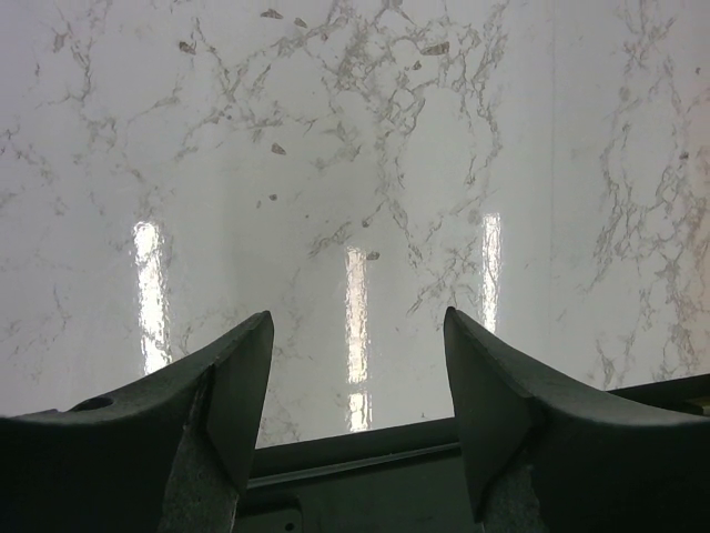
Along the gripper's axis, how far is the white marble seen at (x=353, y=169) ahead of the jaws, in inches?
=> 7.2
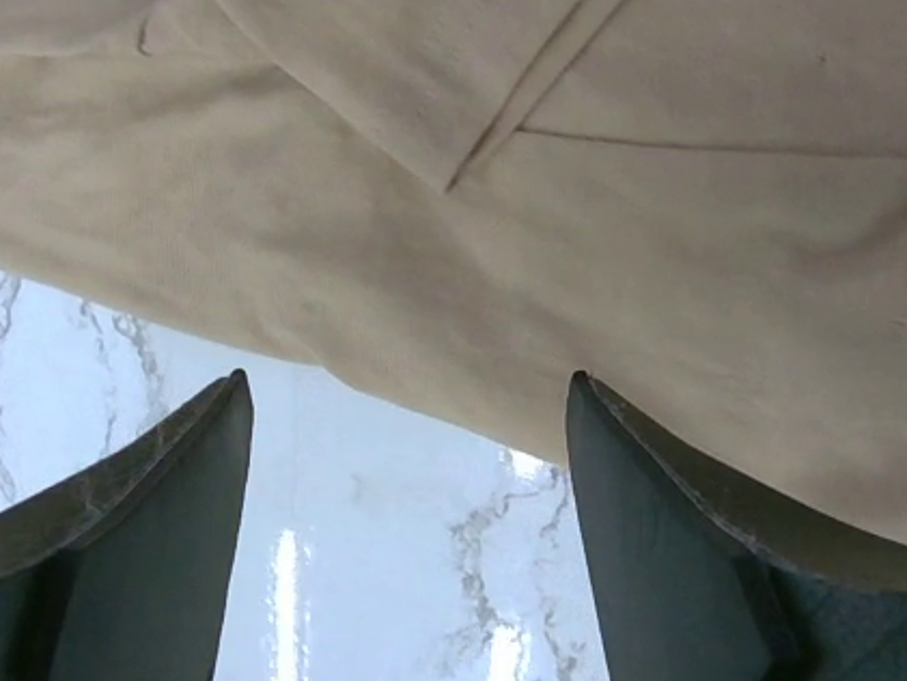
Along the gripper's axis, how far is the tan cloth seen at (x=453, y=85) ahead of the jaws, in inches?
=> 3.4
